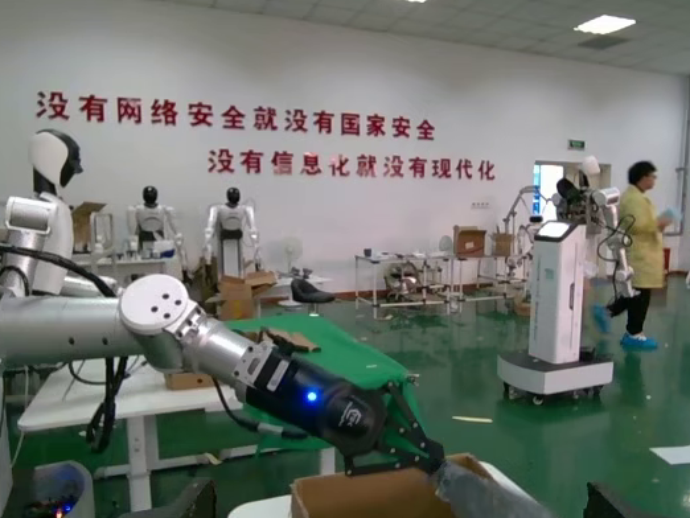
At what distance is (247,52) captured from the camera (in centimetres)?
569.0

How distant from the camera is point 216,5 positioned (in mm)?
5439

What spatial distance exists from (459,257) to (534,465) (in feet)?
11.55

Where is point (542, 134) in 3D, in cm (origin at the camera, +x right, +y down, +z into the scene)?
(266.0, -168.1, 687.5)

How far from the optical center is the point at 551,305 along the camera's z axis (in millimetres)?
3267

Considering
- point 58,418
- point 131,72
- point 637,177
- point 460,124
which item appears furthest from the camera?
point 460,124

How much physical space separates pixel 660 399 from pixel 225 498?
2757 mm

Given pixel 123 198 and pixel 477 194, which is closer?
pixel 123 198

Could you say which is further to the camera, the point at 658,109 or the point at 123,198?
the point at 658,109

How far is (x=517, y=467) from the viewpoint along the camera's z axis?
2.52 metres

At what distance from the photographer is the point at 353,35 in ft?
19.79

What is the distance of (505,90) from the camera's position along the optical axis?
21.967ft

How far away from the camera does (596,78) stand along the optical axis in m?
7.06

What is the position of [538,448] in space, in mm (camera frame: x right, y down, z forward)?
(1038, 1017, 2695)

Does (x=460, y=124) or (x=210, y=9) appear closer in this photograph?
(x=210, y=9)

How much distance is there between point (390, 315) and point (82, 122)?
12.178 feet

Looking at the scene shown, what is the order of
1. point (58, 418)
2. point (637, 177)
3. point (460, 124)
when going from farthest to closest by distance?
point (460, 124) → point (637, 177) → point (58, 418)

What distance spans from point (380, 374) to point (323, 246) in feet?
15.83

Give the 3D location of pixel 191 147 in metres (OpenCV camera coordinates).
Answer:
(-1.634, -1.188, 5.618)

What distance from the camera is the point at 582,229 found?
10.774 feet

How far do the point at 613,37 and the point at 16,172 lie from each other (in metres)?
6.71

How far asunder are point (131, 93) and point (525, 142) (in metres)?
4.79

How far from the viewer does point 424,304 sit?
5.99 metres
